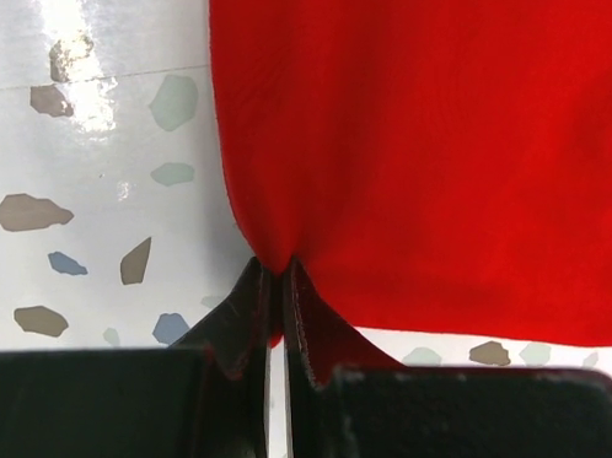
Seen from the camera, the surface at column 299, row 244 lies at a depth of 14.4cm.
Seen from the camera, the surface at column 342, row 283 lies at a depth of 15.3cm.
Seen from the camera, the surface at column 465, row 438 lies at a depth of 3.1cm.
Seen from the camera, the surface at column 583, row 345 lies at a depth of 19.0cm.
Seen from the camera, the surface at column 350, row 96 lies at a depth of 12.5cm.
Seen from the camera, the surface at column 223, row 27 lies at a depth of 11.2cm.
